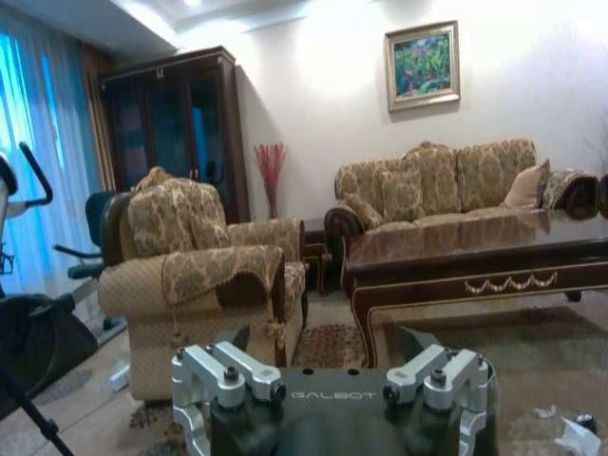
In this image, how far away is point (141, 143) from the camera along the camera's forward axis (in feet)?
11.679

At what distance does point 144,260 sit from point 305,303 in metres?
1.210

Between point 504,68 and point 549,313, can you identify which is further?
point 504,68

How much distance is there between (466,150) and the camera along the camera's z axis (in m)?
3.186

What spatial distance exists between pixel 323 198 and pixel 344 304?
1.274 meters

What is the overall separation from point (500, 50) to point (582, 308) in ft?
7.188

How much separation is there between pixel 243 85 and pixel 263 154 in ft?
2.338

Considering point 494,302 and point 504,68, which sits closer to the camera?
point 494,302

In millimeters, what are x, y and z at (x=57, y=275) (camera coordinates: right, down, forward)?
(-2509, 355, 3052)

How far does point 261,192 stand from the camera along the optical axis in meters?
3.786

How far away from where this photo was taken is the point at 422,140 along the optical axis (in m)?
3.474

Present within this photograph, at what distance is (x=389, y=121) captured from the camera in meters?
3.502

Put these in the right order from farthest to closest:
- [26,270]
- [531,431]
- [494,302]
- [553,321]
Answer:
1. [26,270]
2. [494,302]
3. [553,321]
4. [531,431]

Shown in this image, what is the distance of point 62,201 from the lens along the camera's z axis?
10.348 feet

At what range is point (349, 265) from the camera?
171.0cm

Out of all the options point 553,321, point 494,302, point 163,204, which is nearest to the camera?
point 163,204

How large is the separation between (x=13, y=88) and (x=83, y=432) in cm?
252.5

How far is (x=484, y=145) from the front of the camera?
3.165 metres

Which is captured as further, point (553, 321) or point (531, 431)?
point (553, 321)

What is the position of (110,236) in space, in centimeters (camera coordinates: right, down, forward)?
(-107.1, 2.9, 165.8)

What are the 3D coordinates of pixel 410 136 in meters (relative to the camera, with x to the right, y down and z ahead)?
(1.160, -0.788, 3.486)

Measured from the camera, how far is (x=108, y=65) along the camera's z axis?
12.313ft

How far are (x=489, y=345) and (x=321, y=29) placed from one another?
9.643ft
